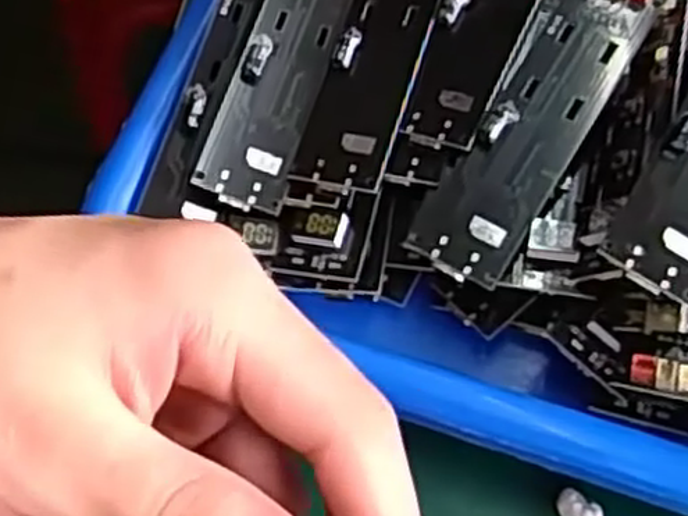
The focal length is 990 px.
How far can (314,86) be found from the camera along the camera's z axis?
0.853 feet

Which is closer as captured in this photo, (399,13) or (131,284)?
(131,284)

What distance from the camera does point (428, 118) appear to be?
0.251m

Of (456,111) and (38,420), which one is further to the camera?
(456,111)

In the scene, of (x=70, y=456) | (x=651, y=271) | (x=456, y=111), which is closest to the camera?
(x=70, y=456)

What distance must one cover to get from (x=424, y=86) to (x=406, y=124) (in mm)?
11

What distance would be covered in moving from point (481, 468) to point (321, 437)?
84mm

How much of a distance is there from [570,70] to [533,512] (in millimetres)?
111

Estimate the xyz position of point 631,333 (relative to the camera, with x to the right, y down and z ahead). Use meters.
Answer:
(0.066, 0.017, 0.228)

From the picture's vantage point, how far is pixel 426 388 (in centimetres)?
22.7

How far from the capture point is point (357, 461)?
17.6 cm

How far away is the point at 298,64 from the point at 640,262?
0.102 m

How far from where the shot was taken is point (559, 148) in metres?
0.245

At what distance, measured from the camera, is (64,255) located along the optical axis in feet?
0.595

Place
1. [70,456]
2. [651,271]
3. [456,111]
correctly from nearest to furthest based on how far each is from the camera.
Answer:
[70,456], [651,271], [456,111]

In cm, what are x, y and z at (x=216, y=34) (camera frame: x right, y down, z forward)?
(-3.4, -6.0, 26.6)

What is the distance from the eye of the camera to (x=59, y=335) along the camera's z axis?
0.573ft

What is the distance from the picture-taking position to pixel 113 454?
0.564 feet

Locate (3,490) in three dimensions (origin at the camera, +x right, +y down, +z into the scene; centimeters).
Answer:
(-6.0, 4.1, 17.3)

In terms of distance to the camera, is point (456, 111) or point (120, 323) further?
point (456, 111)

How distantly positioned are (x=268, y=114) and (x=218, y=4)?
0.037 metres

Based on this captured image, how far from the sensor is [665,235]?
22.3cm

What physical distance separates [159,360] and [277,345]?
0.072 ft
